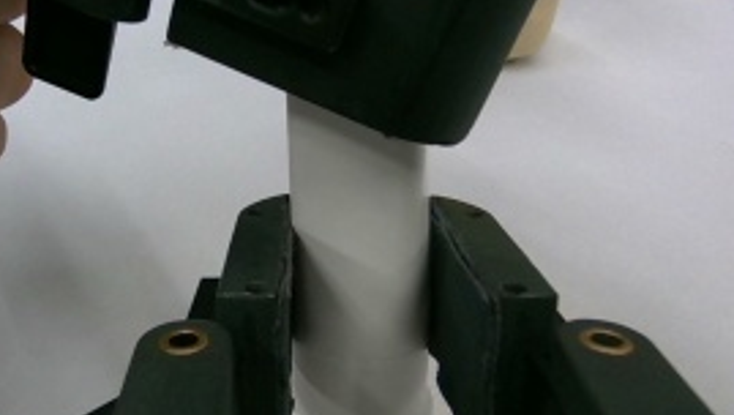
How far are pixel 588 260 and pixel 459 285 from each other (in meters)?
0.13

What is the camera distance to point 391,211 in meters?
0.08

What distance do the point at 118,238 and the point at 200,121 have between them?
0.08 metres

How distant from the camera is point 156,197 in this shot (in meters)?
0.22

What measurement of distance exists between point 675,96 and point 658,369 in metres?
0.25

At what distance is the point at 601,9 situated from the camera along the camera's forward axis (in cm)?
34.9

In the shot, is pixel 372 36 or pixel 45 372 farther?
pixel 45 372

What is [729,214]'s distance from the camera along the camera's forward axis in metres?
0.22

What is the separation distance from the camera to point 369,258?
0.09 m

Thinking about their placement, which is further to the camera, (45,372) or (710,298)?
(710,298)

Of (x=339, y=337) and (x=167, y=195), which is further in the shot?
(x=167, y=195)

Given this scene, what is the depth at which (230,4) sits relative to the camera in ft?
0.23

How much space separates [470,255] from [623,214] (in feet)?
0.51

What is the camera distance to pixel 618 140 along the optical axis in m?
0.25

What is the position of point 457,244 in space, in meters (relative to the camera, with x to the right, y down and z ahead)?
(0.013, 0.005, 0.086)

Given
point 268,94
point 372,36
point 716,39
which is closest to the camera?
point 372,36

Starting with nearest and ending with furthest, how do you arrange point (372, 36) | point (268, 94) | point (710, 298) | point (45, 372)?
1. point (372, 36)
2. point (45, 372)
3. point (710, 298)
4. point (268, 94)

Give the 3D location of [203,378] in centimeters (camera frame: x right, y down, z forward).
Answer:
(-1.7, 1.8, 6.0)

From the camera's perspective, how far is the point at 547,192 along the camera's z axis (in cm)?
22.5

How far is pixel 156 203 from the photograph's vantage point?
0.701ft

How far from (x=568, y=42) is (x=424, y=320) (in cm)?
26.5

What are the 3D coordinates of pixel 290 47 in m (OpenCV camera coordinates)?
(-0.010, -0.020, 0.074)

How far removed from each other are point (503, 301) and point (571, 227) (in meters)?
0.15
